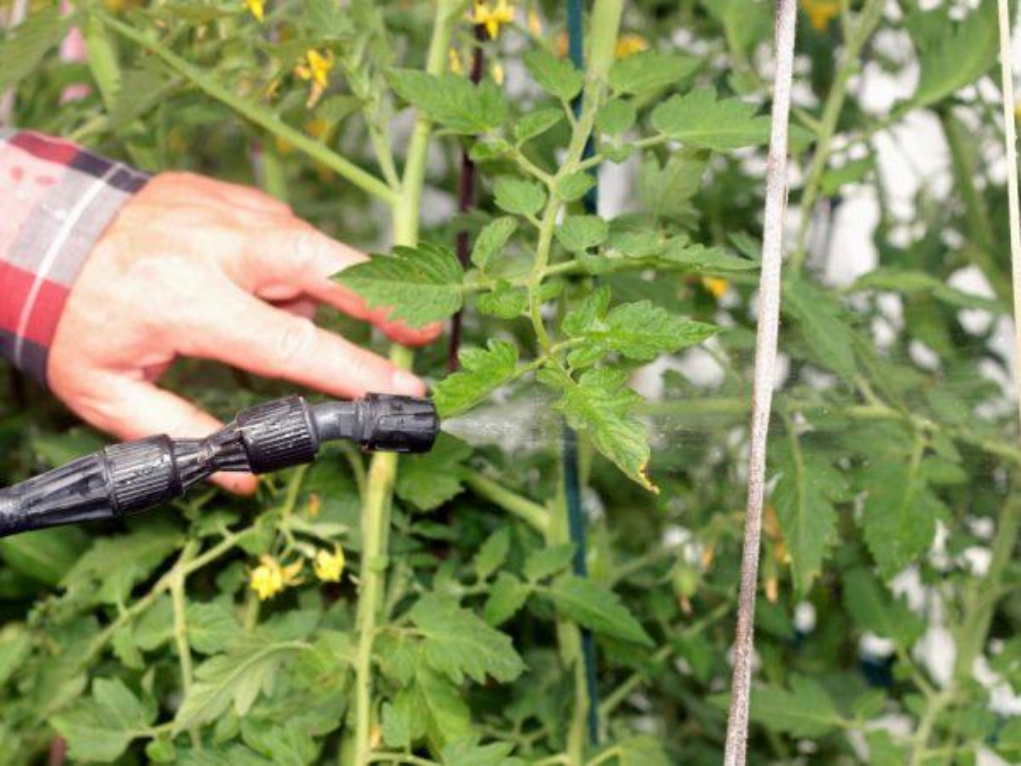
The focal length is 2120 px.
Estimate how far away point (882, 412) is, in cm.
93.0
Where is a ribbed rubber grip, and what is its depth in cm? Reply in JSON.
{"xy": [278, 434], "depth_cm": 75.9}
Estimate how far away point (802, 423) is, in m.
0.923
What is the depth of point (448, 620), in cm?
86.1
